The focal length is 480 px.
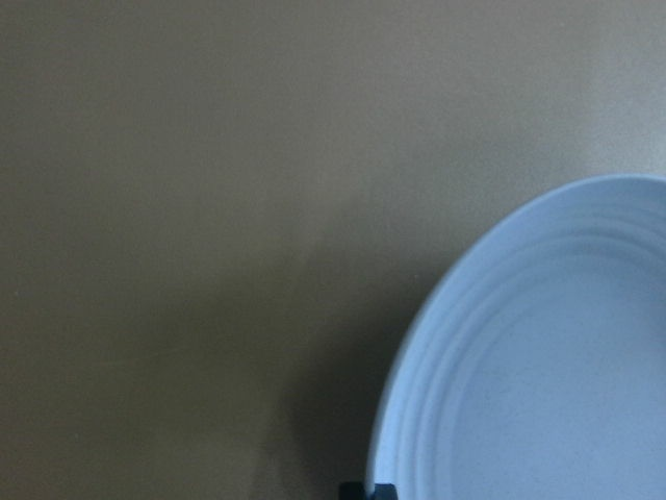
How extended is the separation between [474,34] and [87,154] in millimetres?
183

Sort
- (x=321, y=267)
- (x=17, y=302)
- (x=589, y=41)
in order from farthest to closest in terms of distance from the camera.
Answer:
(x=589, y=41)
(x=321, y=267)
(x=17, y=302)

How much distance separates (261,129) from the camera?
0.650ft

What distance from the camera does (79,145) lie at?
17.7 centimetres

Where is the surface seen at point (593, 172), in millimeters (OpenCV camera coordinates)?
(134, -41, 249)

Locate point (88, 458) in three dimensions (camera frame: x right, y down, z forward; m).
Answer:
(-0.084, 0.071, 0.166)

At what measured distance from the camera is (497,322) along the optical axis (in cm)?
19.4

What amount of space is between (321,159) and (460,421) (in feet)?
0.39

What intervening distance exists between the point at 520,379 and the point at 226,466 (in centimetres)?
12.2

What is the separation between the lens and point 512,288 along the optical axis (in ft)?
0.63

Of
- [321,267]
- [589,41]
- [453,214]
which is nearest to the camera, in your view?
[321,267]

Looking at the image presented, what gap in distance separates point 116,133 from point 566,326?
0.20m

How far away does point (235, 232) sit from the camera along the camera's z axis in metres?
0.19

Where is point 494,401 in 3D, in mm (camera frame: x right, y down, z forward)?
(65, 60, 196)

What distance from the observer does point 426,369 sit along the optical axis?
179 millimetres

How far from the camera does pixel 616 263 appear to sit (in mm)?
207

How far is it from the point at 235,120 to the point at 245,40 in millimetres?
35

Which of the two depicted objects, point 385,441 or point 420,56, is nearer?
point 385,441

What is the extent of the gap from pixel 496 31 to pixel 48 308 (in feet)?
0.77

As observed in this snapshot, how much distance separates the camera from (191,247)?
0.18 meters

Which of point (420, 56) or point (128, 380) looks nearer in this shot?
point (128, 380)

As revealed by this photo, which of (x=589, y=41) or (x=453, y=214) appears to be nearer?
(x=453, y=214)

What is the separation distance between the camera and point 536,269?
194mm
